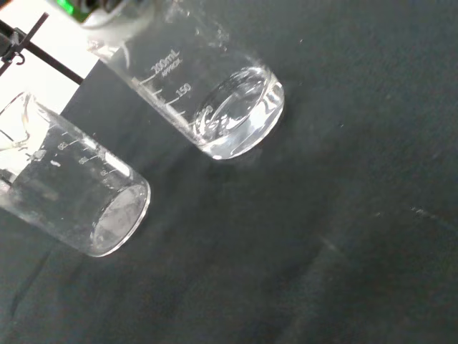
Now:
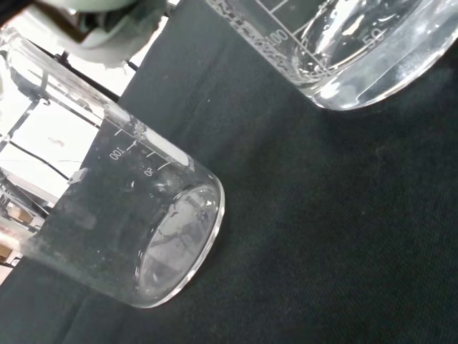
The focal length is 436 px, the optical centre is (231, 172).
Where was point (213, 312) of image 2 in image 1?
[135, 259]
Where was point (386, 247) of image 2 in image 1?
[215, 233]
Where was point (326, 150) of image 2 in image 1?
[205, 178]
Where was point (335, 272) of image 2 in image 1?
[194, 243]
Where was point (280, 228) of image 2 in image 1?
[176, 218]
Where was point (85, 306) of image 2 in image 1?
[53, 254]
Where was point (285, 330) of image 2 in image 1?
[168, 268]
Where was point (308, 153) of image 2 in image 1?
[197, 177]
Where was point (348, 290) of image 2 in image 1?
[196, 251]
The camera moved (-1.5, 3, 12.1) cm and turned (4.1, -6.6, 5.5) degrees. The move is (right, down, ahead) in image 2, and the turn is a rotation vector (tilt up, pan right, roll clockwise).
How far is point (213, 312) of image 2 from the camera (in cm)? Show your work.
Match in image 1: (135, 259)
Lens distortion: small
Corrected for the turn = (135, 259) rotated by (-4.1, 6.6, -5.5) degrees = (196, 297)
Disparity in x = 196 - 213 = -17 px
Pixels from centre = 196 - 231 = -35 px
Depth = (focal length * move right - pixels from centre * move ahead) / disparity = (436 * (-1.5) - (-35) * 12.1) / (-17) = (-654 - (-423.5)) / (-17) = -230.5 / (-17) = 13.6 cm
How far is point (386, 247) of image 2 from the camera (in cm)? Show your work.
Match in image 1: (215, 233)
Lens distortion: small
Corrected for the turn = (215, 233) rotated by (-4.1, 6.6, -5.5) degrees = (273, 264)
Disparity in x = 273 - 386 = -113 px
Pixels from centre = 273 - 231 = 42 px
Depth = (focal length * move right - pixels from centre * move ahead) / disparity = (436 * (-1.5) - 42 * 12.1) / (-113) = (-654 - 508.2) / (-113) = -1162.2 / (-113) = 10.3 cm
